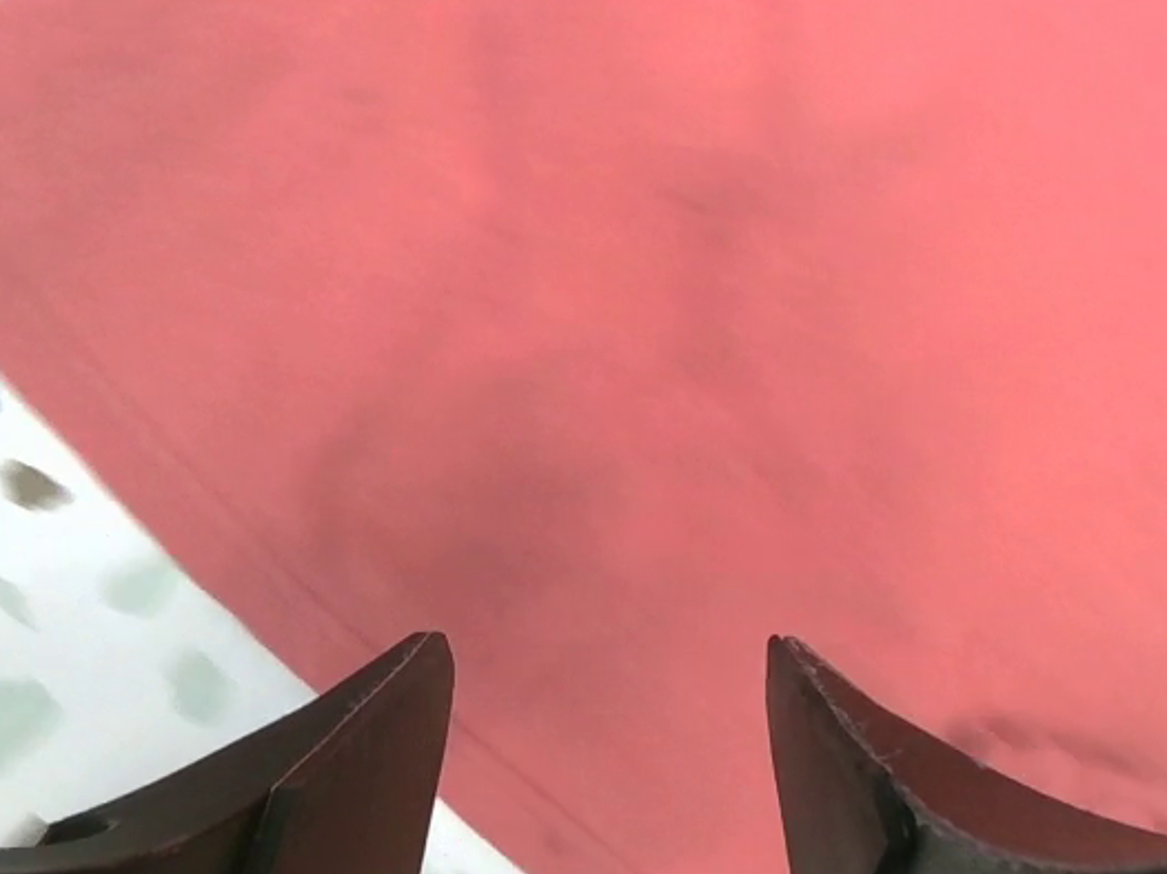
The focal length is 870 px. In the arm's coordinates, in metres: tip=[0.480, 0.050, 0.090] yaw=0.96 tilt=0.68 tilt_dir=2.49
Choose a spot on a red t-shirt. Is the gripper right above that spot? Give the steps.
Red t-shirt: at (611, 329)
Going straight down, the gripper lands at: (606, 559)
Error right in the picture ≈ 0.001 m
Error up in the picture ≈ 0.057 m
Picture right, in the arm's axes = (cos(yaw), sin(yaw)) = (cos(0.96), sin(0.96)) = (0.574, 0.819)
Picture up, in the arm's axes = (-sin(yaw), cos(yaw)) = (-0.819, 0.574)
Move = error right × picture right + error up × picture up = 0.001 × (0.574, 0.819) + 0.057 × (-0.819, 0.574) = (-0.046, 0.034) m
Goal = tip + move = (0.480, 0.050) + (-0.046, 0.034) = (0.434, 0.084) m
Length of the move = √((-0.046)² + 0.034²) = 0.057 m
Lined up (within 0.02 m)? 0.057 ≥ 0.02, so no
